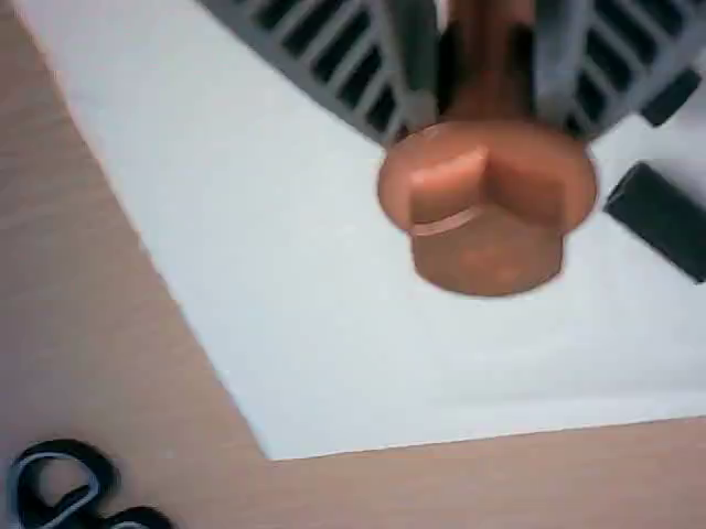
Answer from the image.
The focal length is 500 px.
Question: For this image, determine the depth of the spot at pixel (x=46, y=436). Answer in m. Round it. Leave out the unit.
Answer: 0.22

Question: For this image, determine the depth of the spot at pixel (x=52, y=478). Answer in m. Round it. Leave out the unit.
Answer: 0.21

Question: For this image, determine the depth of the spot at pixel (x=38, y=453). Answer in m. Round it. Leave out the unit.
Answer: 0.21

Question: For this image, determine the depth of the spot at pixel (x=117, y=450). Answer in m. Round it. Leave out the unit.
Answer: 0.22

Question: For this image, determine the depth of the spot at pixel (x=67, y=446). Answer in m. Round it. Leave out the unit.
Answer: 0.22

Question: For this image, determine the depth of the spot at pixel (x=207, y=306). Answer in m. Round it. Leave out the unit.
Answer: 0.25

